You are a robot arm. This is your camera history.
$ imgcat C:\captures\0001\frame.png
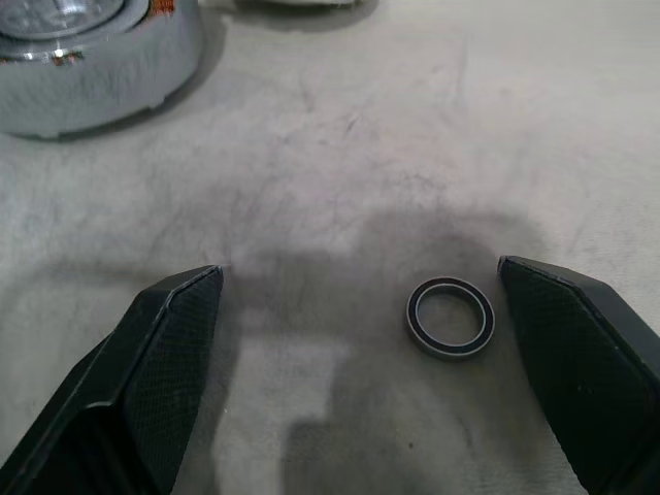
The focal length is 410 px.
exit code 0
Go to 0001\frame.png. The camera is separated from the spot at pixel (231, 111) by 15 cm.
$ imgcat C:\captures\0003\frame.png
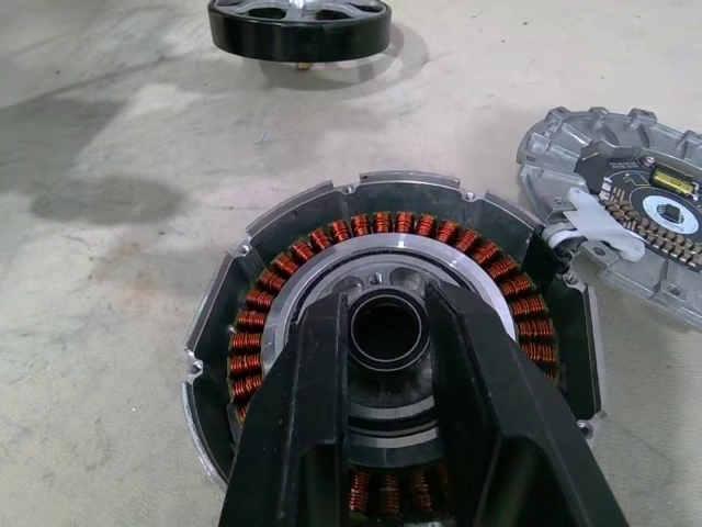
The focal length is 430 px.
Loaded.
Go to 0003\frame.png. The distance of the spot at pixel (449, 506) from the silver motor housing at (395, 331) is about 4 cm.
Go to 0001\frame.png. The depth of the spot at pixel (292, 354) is 10 cm.
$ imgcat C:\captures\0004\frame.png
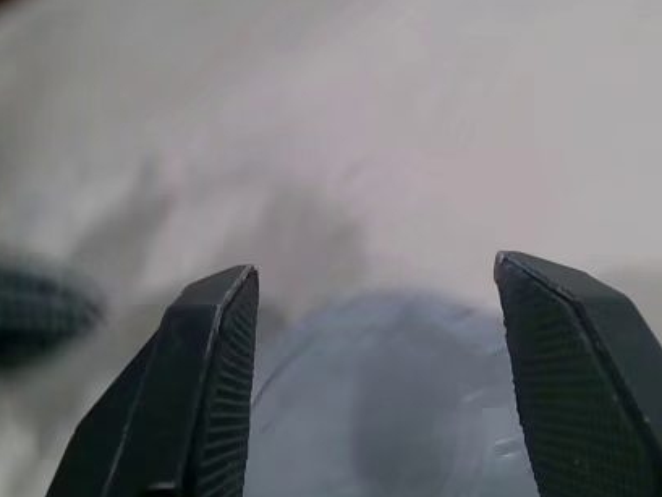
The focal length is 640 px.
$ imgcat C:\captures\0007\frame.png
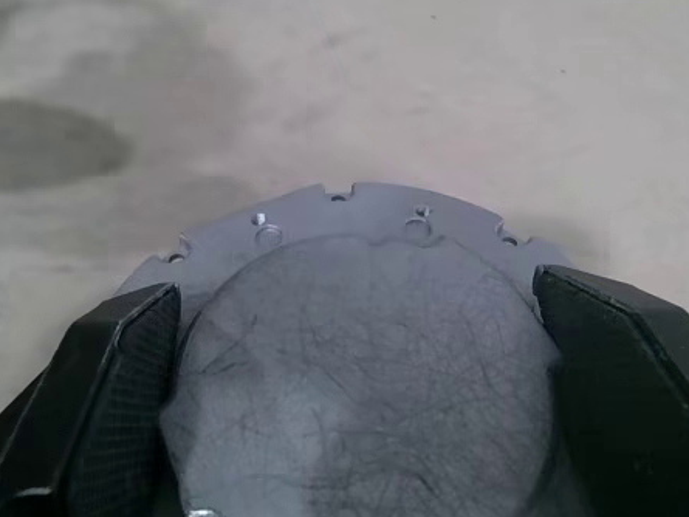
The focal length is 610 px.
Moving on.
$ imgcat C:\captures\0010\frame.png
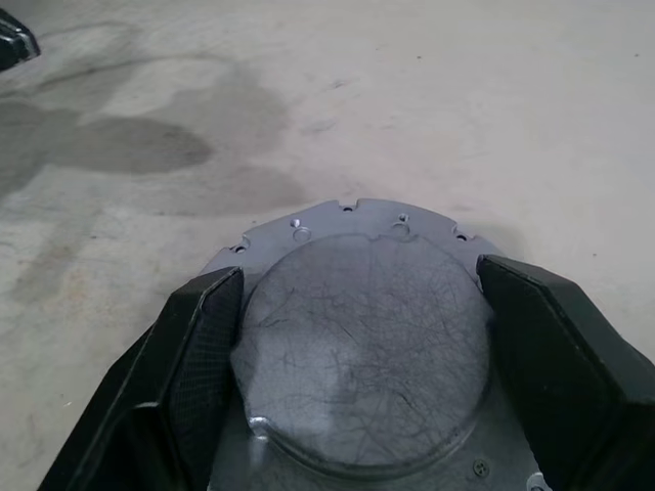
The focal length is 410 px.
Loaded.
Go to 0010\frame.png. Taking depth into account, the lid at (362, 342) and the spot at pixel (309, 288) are 2 cm apart.
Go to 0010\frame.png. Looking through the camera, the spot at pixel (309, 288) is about 10 cm away.
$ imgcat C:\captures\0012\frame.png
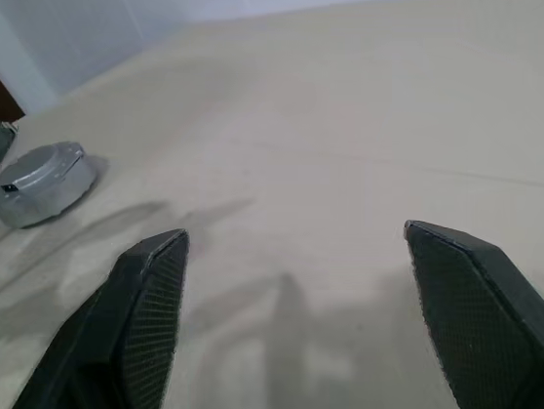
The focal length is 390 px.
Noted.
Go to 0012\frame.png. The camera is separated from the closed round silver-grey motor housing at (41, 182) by 29 cm.
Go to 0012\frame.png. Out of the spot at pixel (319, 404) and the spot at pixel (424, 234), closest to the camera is the spot at pixel (424, 234).
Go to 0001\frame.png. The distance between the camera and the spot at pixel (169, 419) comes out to 7 cm.
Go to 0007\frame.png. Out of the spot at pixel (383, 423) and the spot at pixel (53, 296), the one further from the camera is the spot at pixel (53, 296).
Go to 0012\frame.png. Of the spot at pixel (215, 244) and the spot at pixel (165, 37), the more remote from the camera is the spot at pixel (165, 37).
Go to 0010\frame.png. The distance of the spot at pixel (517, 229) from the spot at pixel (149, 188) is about 15 cm.
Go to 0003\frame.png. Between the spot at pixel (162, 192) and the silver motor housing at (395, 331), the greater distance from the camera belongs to the spot at pixel (162, 192).
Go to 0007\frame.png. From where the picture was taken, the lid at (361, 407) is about 9 cm away.
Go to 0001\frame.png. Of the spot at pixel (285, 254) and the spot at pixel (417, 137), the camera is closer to the spot at pixel (285, 254).
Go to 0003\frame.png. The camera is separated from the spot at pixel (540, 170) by 15 cm.
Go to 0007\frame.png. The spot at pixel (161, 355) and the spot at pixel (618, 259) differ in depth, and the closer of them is the spot at pixel (161, 355).
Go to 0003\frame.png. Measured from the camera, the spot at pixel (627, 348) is 12 cm away.
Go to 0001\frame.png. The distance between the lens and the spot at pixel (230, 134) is 14 cm.
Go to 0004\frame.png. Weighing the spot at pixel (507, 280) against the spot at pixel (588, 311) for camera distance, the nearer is the spot at pixel (588, 311).
